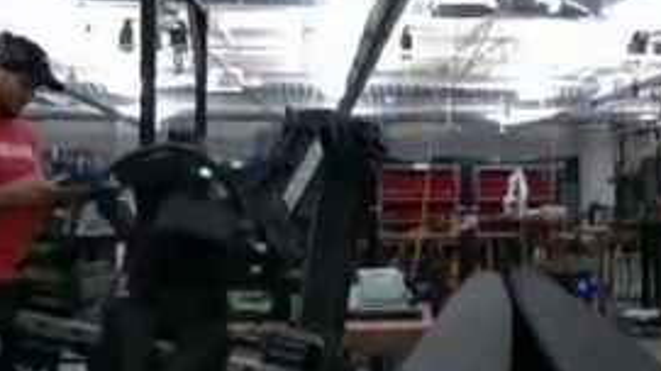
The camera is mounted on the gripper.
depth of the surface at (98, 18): 5.5 metres.
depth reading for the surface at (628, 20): 5.2 metres.
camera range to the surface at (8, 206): 2.4 metres.
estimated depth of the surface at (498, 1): 5.2 metres.
